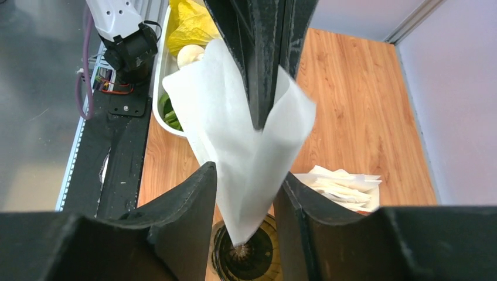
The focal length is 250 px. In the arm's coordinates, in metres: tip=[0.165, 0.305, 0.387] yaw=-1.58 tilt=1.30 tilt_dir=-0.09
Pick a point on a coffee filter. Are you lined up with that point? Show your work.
Coffee filter: at (235, 135)
Where the gripper would land if lowered straight down: (235, 169)
Error right in the picture ≈ -0.007 m
Error up in the picture ≈ 0.010 m
Picture right, in the arm's axes = (cos(yaw), sin(yaw)) = (cos(-1.58), sin(-1.58)) = (-0.009, -1.000)
Picture up, in the arm's axes = (-sin(yaw), cos(yaw)) = (1.000, -0.009)
Move = error right × picture right + error up × picture up = -0.007 × (-0.009, -1.000) + 0.010 × (1.000, -0.009) = (0.010, 0.007) m
Goal = tip + move = (0.165, 0.305) + (0.010, 0.007) = (0.175, 0.312) m
Length of the move = √(0.010² + 0.007²) = 0.012 m
Lined up (within 0.02 m)? 0.012 < 0.02, so yes
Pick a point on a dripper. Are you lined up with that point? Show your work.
Dripper: at (249, 263)
Where the gripper would land if lowered straight down: (235, 169)
Error right in the picture ≈ 0.084 m
Error up in the picture ≈ -0.063 m
Picture right, in the arm's axes = (cos(yaw), sin(yaw)) = (cos(-1.58), sin(-1.58)) = (-0.009, -1.000)
Picture up, in the arm's axes = (-sin(yaw), cos(yaw)) = (1.000, -0.009)
Move = error right × picture right + error up × picture up = 0.084 × (-0.009, -1.000) + (-0.063) × (1.000, -0.009) = (-0.064, -0.083) m
Goal = tip + move = (0.165, 0.305) + (-0.064, -0.083) = (0.101, 0.222) m
Length of the move = √((-0.064)² + (-0.083)²) = 0.105 m
Lined up (within 0.02 m)? 0.105 ≥ 0.02, so no
